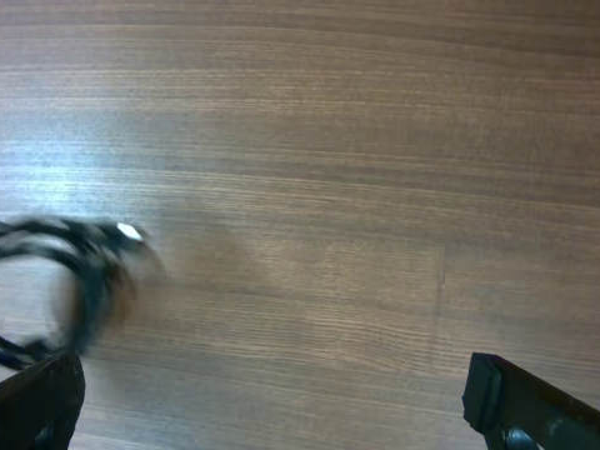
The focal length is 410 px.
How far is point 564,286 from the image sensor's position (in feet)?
1.047

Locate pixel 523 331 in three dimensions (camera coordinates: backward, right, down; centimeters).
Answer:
(-31.9, 17.1, 8.2)

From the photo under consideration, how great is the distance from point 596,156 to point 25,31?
0.512 m

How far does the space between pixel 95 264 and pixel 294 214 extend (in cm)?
18.1

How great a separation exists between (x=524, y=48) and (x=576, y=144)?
0.289ft

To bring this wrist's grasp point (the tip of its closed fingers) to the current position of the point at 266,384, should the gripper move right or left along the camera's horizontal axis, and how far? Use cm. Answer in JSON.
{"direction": "left", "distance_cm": 2.3}

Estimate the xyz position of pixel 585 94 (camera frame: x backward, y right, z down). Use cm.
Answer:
(-32.9, 22.6, -10.3)

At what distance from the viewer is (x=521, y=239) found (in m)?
0.324

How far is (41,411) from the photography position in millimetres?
76

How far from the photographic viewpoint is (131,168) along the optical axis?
0.352 metres

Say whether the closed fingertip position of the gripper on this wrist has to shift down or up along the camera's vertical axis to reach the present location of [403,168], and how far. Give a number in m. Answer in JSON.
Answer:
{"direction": "up", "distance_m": 0.081}

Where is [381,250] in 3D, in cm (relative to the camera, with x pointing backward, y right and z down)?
(-33.1, 6.6, 2.1)

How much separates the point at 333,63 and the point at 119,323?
0.289m

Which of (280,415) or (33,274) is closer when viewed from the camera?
(280,415)

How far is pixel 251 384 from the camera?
1.084 feet

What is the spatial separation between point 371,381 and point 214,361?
129mm

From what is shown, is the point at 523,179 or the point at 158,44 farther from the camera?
the point at 158,44

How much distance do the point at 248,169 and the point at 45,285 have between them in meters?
0.209

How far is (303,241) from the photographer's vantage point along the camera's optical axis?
33.6 centimetres

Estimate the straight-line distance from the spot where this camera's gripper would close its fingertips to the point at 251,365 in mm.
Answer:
253

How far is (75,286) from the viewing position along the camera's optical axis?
1.140ft

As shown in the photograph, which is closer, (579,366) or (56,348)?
(579,366)

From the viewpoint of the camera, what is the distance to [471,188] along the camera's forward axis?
1.082 feet

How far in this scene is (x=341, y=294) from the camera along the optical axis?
13.01 inches

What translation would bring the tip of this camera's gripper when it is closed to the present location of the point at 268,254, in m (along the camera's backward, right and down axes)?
(-0.243, -0.022, -0.010)
